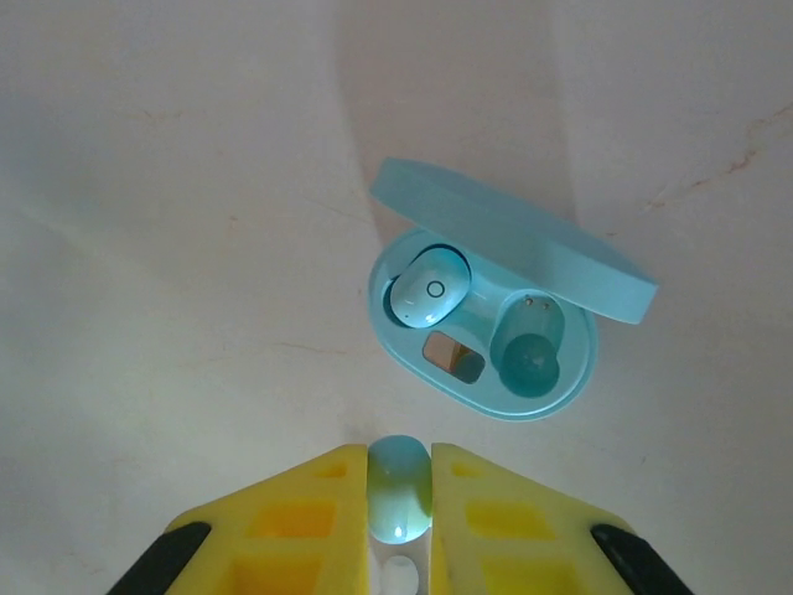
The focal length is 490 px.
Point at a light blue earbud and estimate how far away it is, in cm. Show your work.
Pixel: (434, 285)
Edge pixels: (399, 320), (461, 257)
Apparent size = sqrt((461 - 399)^2 + (320 - 257)^2) = 88 px
Actual size ≈ 2.1 cm
Depth = focal length * actual size / apparent size = 490 * 2.1 / 88 = 11.7 cm
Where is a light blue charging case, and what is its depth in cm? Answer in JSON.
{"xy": [540, 273], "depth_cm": 7.8}
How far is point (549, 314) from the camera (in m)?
0.114
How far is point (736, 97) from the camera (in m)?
0.109
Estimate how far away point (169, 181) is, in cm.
17.2
